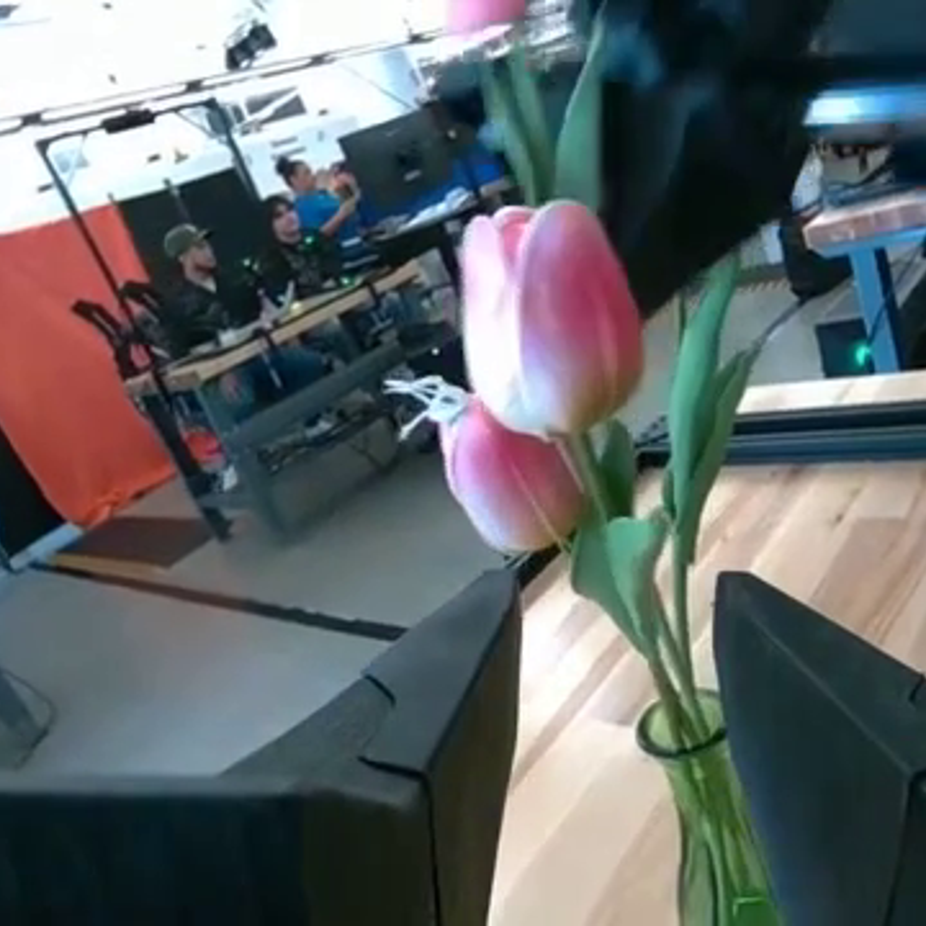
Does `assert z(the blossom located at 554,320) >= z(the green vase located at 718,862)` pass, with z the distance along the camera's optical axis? No
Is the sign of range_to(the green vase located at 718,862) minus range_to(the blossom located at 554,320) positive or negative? Positive
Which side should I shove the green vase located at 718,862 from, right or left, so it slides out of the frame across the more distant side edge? Right
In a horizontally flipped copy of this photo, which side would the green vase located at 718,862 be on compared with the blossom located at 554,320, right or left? Left
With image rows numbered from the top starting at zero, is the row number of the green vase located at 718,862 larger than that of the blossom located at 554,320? Yes
